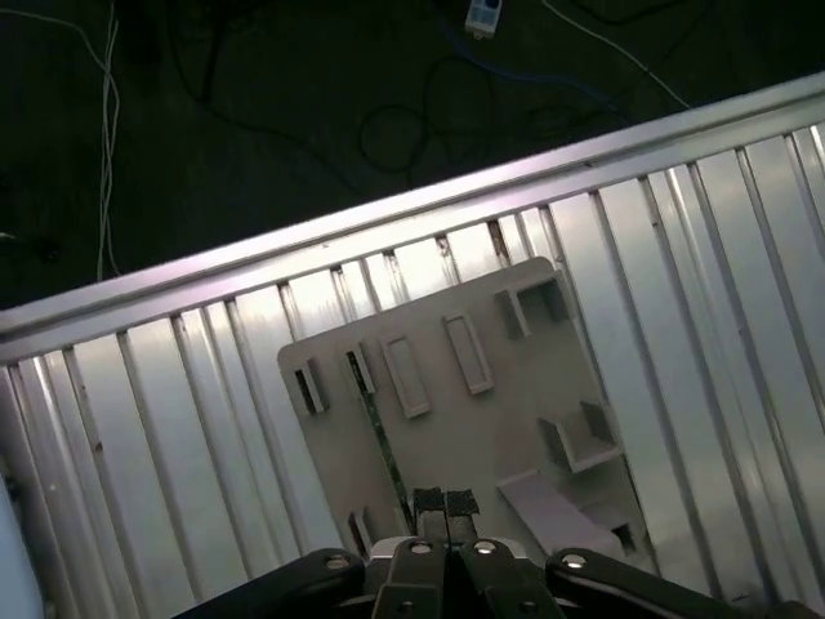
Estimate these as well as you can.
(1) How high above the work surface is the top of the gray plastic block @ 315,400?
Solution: 0.030 m
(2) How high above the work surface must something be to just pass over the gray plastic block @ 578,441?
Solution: 0.046 m
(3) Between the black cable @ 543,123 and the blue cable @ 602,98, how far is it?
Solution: 0.164 m
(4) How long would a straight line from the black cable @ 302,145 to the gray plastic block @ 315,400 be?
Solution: 1.005 m
